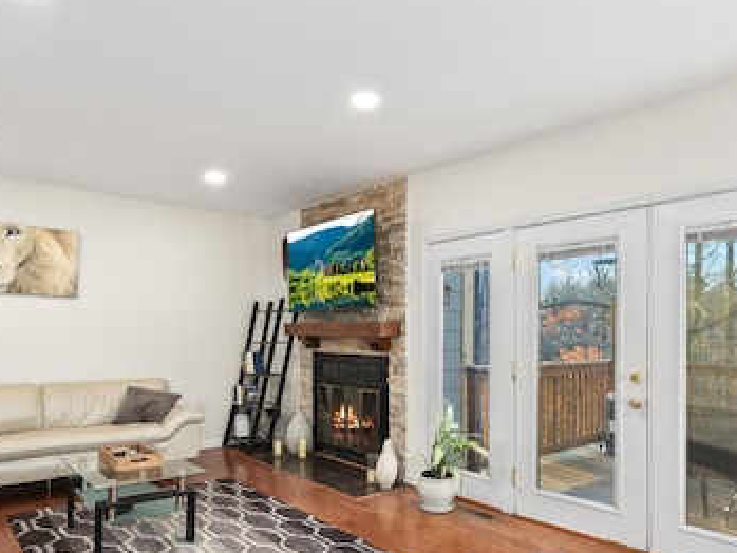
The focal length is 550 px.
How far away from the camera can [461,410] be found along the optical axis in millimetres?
4218

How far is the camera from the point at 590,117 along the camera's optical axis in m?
3.52

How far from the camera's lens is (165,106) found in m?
3.36

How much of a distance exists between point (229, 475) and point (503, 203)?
126 inches

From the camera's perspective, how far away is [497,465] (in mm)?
3872

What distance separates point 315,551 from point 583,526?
1696 mm

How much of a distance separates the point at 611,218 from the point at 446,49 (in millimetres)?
1467

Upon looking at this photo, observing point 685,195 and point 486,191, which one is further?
point 486,191

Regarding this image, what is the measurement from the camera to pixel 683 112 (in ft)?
10.4

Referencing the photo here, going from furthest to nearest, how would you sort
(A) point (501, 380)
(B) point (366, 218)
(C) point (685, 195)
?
(B) point (366, 218)
(A) point (501, 380)
(C) point (685, 195)

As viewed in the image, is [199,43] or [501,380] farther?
[501,380]

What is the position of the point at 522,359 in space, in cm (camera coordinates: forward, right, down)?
(379, 106, 60)

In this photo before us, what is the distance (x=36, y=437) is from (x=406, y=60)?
375 centimetres

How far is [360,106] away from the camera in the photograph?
3.37 m

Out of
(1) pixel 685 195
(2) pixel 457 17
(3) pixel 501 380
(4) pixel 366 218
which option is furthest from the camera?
(4) pixel 366 218

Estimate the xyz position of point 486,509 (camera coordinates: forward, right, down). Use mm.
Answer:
(3825, 851, 1700)

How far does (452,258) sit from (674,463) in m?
2.06

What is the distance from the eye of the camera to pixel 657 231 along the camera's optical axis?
10.5 ft

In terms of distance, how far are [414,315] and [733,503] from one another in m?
2.51

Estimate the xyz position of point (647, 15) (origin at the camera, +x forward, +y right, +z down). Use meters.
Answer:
(2.46, 1.16, -1.07)

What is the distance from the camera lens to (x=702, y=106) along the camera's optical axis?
3.10 meters

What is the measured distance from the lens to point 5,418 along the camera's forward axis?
14.1 ft

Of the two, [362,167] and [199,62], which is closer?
[199,62]
